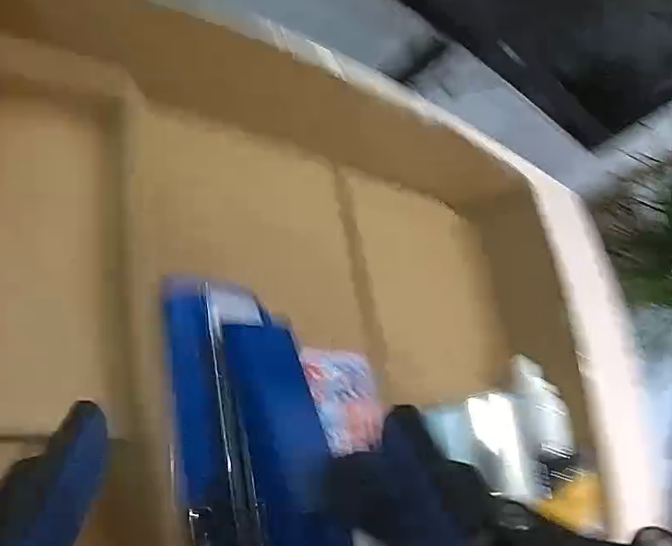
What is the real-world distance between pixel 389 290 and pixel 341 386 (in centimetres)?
12.3

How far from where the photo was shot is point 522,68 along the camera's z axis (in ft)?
3.059

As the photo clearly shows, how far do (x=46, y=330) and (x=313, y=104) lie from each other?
23.1cm

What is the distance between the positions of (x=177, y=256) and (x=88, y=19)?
0.143 metres

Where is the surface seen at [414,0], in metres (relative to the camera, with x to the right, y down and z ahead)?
(0.144, -0.438, 0.761)

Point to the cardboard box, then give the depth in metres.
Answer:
(323, 75), 0.321 metres

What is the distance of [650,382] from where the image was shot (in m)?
1.472

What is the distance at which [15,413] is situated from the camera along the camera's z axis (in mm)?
176

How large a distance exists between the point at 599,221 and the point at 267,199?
1.380m

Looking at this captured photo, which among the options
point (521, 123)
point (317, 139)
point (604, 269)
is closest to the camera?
point (317, 139)

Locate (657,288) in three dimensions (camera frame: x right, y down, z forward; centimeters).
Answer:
(86.1, 4.5, 119.2)

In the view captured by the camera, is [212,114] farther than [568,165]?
No

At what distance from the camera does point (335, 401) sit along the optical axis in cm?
27.6

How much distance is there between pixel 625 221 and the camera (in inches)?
52.94

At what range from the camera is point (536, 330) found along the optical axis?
440 mm

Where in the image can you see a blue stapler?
(263,448)

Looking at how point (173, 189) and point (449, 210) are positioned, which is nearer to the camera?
point (173, 189)

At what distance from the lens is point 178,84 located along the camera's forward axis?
0.296 m

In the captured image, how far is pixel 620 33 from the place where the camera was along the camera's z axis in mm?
850
